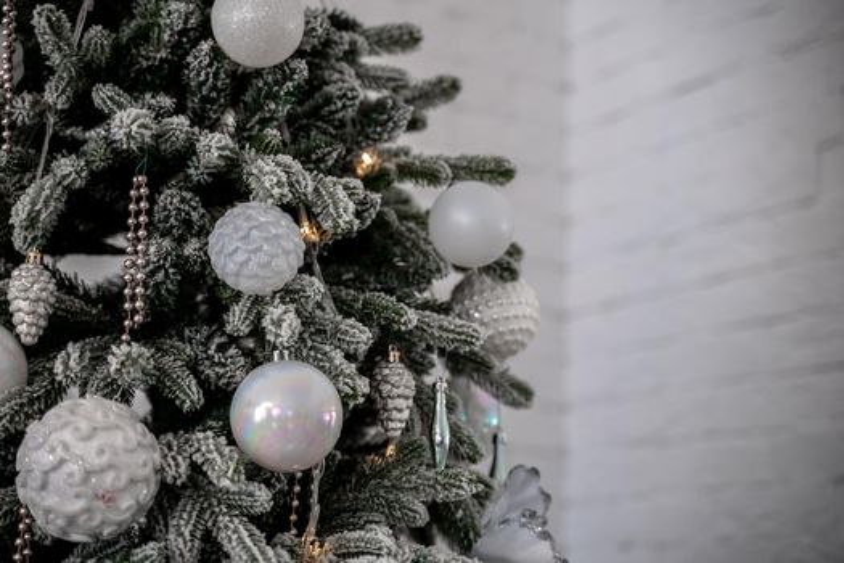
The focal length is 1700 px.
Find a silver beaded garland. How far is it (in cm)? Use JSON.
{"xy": [135, 256], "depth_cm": 125.0}
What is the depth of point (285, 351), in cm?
122.8
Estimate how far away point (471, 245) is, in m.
1.390
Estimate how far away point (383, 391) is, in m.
1.318
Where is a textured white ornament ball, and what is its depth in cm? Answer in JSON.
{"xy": [87, 470], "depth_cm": 114.9}
